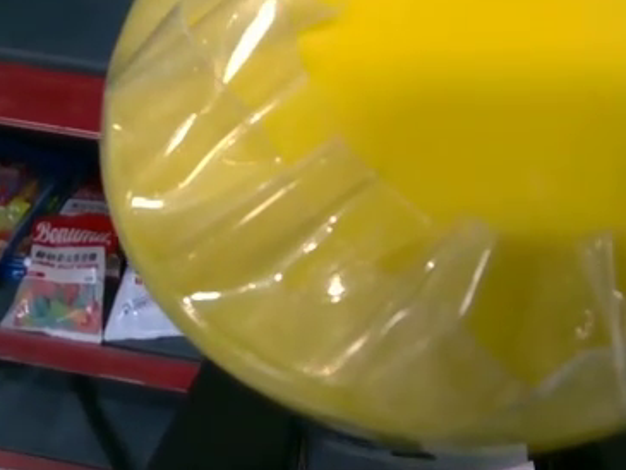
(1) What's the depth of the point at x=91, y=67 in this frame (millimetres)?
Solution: 374 millimetres
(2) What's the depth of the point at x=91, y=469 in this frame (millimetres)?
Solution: 1032 millimetres
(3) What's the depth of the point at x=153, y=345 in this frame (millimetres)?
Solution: 715 millimetres
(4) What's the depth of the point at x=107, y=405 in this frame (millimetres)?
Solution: 1087 millimetres
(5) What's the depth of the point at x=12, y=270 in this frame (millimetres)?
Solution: 776 millimetres
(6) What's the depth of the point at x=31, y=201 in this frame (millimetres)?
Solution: 819 millimetres
